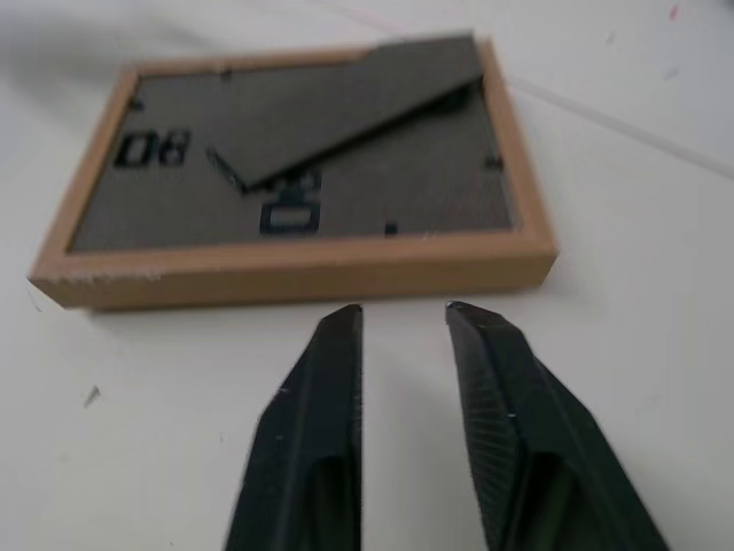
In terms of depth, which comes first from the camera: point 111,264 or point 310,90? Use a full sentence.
In the comparison between point 111,264 and point 310,90, the closer to the camera is point 111,264.

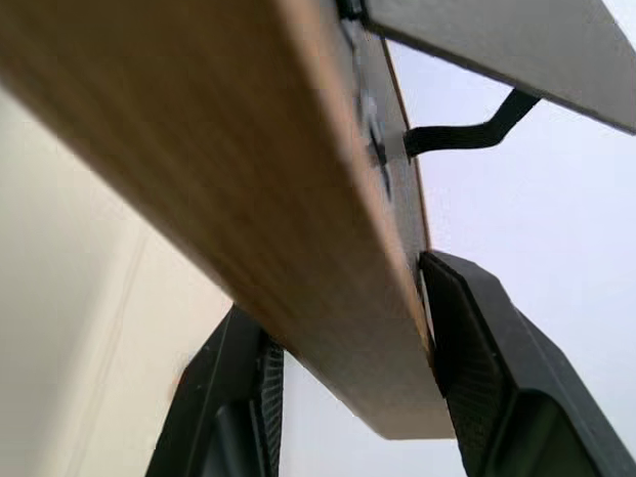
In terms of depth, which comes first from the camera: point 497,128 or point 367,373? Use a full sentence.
In the comparison between point 497,128 and point 367,373, the closer to the camera is point 367,373.

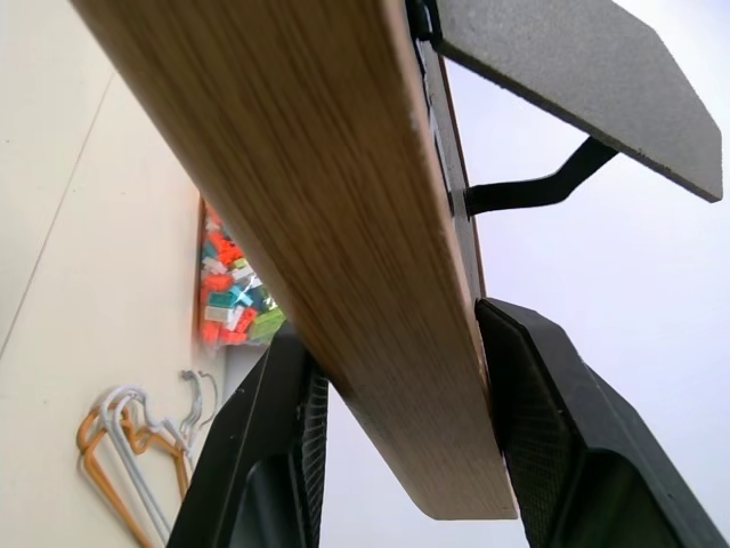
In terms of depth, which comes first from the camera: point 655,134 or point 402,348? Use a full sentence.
In the comparison between point 655,134 and point 402,348, the closer to the camera is point 402,348.

